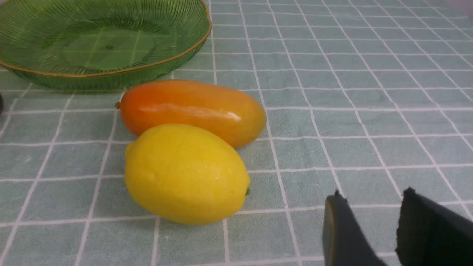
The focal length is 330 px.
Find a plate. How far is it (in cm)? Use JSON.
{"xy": [111, 40], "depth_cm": 42.1}
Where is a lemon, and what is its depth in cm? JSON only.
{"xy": [184, 174], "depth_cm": 20.3}
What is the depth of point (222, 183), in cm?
20.9
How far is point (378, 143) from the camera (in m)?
0.319
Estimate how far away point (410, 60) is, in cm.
43.8
